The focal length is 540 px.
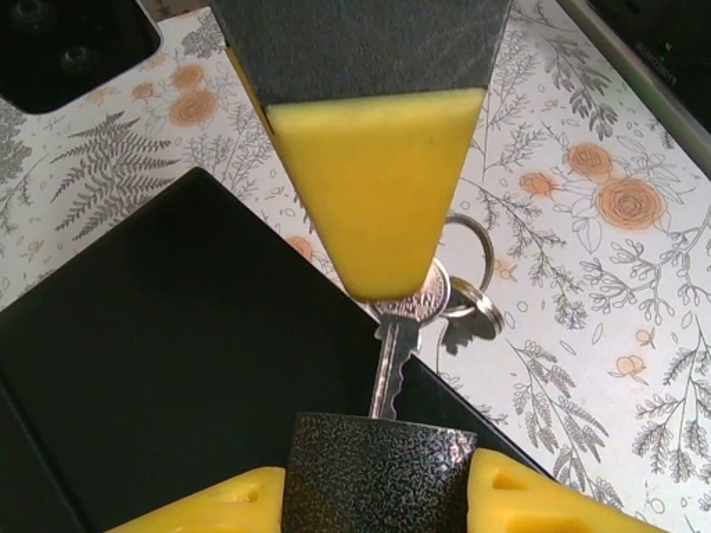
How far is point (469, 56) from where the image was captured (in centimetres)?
8.5

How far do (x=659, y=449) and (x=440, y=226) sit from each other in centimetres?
22.9

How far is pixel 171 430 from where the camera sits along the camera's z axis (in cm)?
11.9

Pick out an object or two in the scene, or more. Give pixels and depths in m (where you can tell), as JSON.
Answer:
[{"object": "key ring", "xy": [469, 258]}, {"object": "thin metal key", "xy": [390, 364], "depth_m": 0.102}, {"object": "small dark padlock", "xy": [381, 515], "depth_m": 0.083}]

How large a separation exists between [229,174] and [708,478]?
1.121ft

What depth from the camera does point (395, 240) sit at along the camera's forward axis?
95mm

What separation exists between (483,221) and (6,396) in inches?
10.80

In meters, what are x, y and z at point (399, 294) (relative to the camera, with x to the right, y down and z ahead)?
(0.008, 0.005, 0.101)

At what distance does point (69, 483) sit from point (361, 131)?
0.099 meters

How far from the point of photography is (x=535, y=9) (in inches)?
17.35

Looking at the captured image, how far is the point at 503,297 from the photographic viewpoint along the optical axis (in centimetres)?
31.0

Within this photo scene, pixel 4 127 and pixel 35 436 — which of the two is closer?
pixel 35 436

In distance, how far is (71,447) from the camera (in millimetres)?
120

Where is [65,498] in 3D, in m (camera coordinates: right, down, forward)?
(-0.063, 0.050, 0.114)

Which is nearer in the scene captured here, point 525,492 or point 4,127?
point 525,492

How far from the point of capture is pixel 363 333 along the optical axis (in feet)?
0.409

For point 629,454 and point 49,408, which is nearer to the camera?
point 49,408

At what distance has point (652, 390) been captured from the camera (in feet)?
0.884
